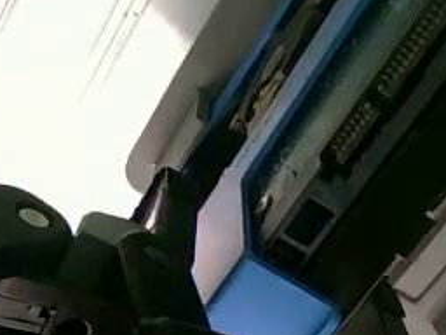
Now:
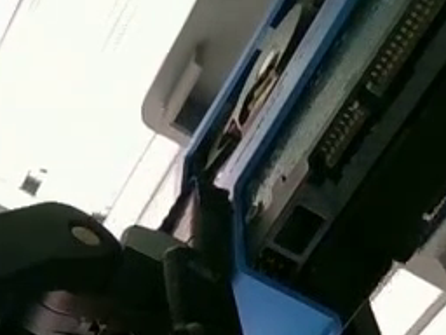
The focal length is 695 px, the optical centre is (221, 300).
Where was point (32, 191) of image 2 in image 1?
out of view
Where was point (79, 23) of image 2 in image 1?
[50, 66]
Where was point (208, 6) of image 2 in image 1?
[217, 45]
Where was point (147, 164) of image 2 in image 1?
hidden
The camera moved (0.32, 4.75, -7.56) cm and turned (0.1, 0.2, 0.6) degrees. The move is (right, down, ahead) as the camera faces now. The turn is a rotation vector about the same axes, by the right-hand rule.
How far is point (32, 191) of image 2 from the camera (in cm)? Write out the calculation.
In image 1: out of view, so can't triangulate
Estimated depth ≈ 38.0 cm
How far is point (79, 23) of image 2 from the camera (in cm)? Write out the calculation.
In image 1: (50, 66)
Lens distortion: small
Corrected for the turn = (50, 66) rotated by (-0.1, -0.2, -0.6) degrees = (45, 69)
Shift in y = 69 - 23 = 46 px
Pixels from centre = 69 - 300 = -231 px
Depth = (focal length × move down - pixels from centre × move ahead) / shift = (695 × 4.75 - (-231) × (-7.56)) / 46 = (3301.25 - 1746.36) / 46 = 1554.89 / 46 = 33.8 cm
